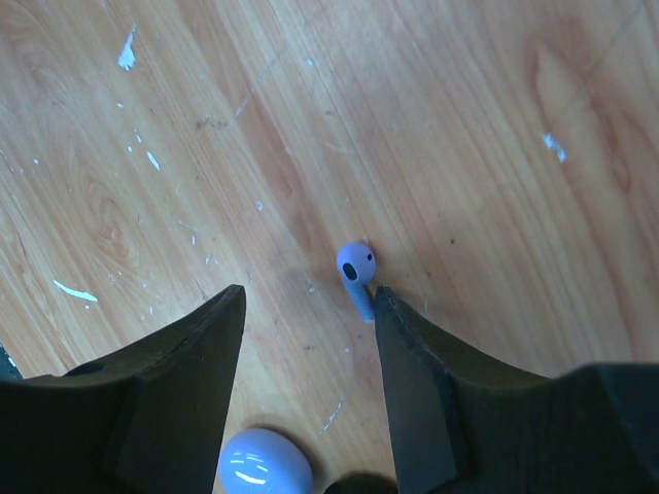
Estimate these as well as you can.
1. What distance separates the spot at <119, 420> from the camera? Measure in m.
approximately 0.059 metres
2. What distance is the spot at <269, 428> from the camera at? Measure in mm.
approximately 201 millimetres
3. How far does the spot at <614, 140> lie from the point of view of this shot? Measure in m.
approximately 0.109 metres
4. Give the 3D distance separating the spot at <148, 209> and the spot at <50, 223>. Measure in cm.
approximately 7.5 centimetres
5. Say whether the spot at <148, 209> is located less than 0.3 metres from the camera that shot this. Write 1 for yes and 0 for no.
1
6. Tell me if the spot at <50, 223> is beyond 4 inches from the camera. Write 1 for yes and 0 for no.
1
